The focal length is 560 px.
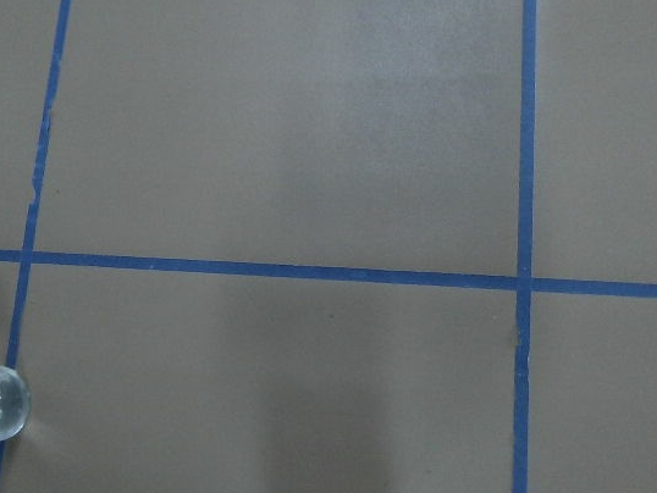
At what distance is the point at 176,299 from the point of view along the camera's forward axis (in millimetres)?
450

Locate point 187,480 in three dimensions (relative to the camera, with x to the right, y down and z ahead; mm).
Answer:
(-107, 178, 428)

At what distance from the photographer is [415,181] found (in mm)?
440

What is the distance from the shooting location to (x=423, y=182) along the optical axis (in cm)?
43.9

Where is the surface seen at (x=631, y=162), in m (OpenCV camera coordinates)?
(0.225, -0.062, 0.423)

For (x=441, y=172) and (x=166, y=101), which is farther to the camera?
(x=166, y=101)

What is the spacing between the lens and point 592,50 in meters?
0.438

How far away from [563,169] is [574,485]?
0.743 feet

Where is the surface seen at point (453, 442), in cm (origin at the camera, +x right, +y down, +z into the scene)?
(9.0, 14.1, 40.9)

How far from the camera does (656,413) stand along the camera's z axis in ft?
1.300

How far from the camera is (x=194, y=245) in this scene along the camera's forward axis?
1.491 ft

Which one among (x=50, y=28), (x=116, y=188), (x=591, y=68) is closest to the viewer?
(x=591, y=68)

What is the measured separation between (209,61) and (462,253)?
0.263 metres

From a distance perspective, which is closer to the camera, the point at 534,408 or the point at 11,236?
the point at 534,408

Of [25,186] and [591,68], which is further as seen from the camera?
[25,186]

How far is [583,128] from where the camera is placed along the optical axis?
0.431m

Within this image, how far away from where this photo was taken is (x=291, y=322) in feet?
1.430

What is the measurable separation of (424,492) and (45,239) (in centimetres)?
36.3

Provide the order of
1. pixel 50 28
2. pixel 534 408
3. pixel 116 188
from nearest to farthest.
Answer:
1. pixel 534 408
2. pixel 116 188
3. pixel 50 28

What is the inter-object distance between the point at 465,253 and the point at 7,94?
419mm

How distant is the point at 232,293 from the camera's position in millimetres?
445

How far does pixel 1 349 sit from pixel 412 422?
33.7cm

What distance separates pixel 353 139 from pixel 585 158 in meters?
0.175
